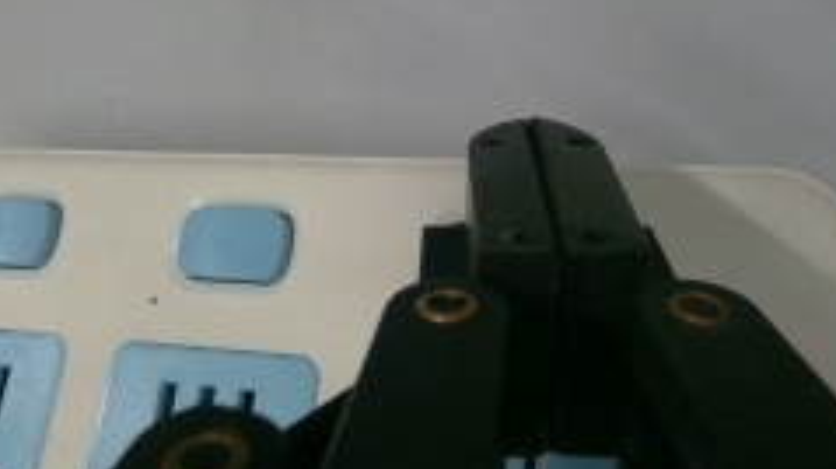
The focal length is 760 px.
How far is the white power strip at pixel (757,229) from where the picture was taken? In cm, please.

Its depth is about 10.5 cm.

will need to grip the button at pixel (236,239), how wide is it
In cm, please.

It's about 1.2 cm across.

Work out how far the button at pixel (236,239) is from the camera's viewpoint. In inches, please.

4.7 in.

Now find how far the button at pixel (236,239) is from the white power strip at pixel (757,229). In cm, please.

About 7.8 cm, straight-line.

